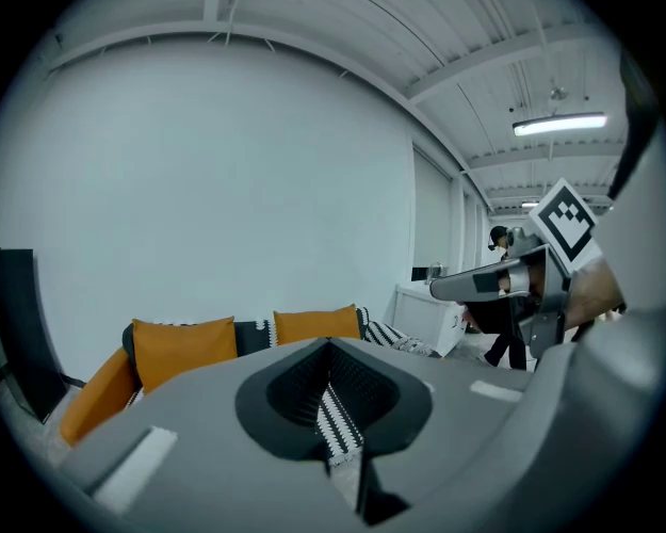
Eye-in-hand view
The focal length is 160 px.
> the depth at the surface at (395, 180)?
52.7 inches
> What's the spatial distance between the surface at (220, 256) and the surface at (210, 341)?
16.3 inches
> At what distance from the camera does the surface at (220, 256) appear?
28.4 inches
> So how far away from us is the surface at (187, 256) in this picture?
25.0 inches
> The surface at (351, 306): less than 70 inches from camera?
yes
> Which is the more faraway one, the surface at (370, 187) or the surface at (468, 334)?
the surface at (468, 334)
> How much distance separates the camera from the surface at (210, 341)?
20.8 inches
